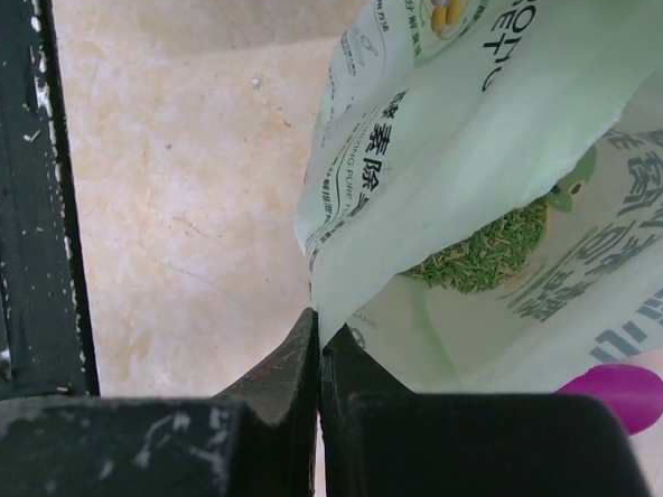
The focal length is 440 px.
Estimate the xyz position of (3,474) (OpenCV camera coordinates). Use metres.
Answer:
(-0.023, 0.016, 0.030)

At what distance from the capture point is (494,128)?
0.106m

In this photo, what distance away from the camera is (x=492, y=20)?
0.125m

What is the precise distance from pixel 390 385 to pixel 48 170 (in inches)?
15.47

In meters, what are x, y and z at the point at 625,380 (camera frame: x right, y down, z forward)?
(0.213, 0.095, 0.310)

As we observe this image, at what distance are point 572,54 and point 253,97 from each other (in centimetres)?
30.2

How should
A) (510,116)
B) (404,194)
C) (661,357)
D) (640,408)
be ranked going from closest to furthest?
(510,116) < (404,194) < (640,408) < (661,357)

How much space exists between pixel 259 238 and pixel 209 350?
104mm

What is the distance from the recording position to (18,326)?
1.222 ft

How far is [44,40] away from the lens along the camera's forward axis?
0.372 metres

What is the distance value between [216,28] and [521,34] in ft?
1.044

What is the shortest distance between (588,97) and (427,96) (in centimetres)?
5.1

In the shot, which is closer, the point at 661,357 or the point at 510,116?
the point at 510,116

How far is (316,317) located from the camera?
0.133m

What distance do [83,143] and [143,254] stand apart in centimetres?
10.7

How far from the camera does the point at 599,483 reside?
0.030 m

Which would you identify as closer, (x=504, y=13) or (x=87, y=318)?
(x=504, y=13)

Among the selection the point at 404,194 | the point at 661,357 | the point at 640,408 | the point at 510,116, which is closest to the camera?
the point at 510,116

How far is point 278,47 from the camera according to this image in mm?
366

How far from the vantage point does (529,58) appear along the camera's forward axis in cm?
10.9

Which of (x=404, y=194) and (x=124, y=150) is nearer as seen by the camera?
(x=404, y=194)

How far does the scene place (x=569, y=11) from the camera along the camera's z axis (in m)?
0.104

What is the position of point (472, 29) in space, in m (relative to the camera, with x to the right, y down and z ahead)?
(0.042, -0.066, 0.132)
